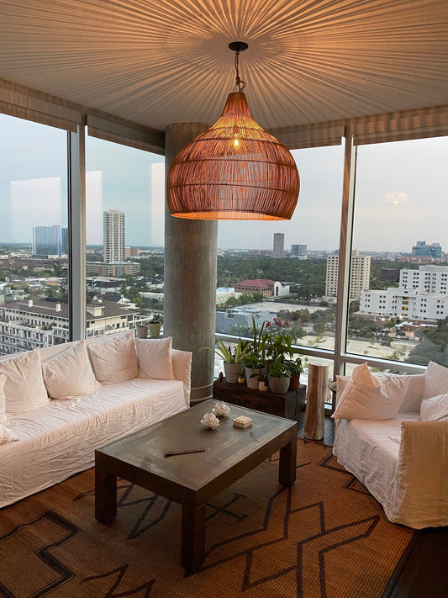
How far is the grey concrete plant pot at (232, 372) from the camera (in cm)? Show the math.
Endpoints: (232, 363), (232, 383)
True size ≈ 21.3 cm
Apparent size = 383 − 363 = 20 px
Focal length ≈ 460 px
Depth = focal length × true size / apparent size = 460 × 21.3 / 20 = 489.9 cm
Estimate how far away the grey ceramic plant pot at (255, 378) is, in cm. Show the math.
Endpoints: (255, 368), (255, 389)
True size ≈ 21.2 cm
Apparent size = 389 − 368 = 21 px
Depth = focal length × true size / apparent size = 460 × 21.2 / 21 = 464.4 cm
